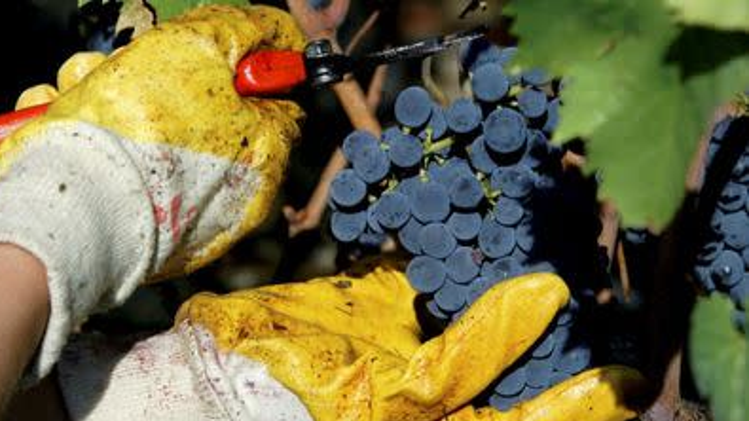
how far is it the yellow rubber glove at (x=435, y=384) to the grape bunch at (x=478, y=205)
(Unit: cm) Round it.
7 centimeters
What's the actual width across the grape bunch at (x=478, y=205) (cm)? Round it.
9 centimeters
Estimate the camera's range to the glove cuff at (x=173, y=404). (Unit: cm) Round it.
71 centimeters
